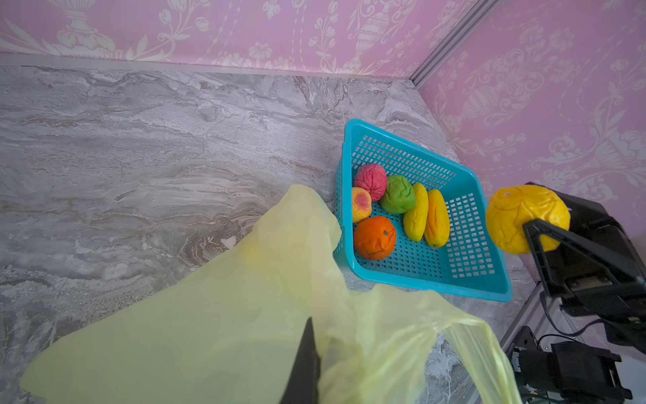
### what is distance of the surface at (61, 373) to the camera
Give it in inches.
about 8.7in

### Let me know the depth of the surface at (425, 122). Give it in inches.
about 28.8in

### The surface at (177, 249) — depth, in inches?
about 12.1in

